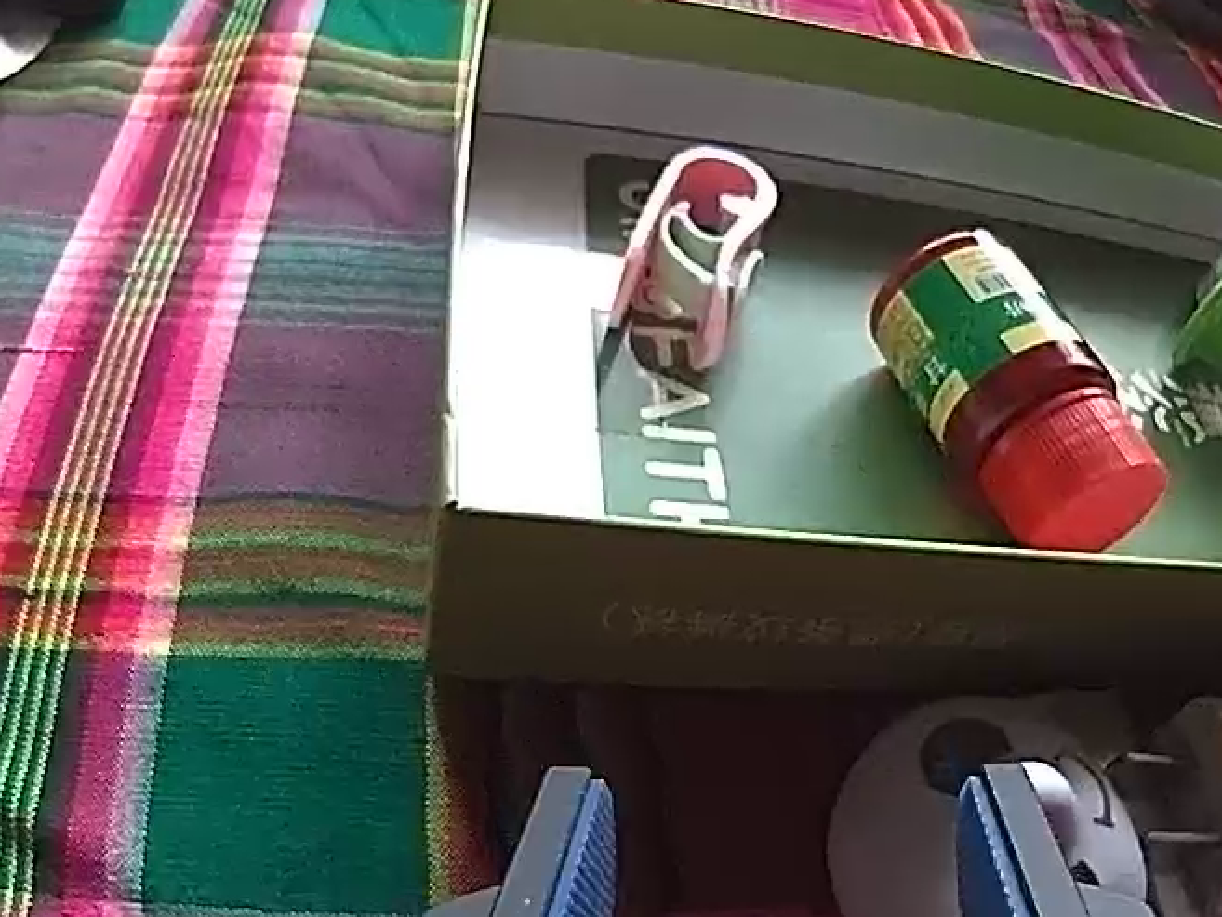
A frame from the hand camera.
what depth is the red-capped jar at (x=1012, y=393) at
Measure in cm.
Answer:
19.1 centimeters.
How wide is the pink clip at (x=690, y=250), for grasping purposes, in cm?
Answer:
2.3 centimeters.
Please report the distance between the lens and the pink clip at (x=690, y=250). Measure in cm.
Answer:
20.8 centimeters.
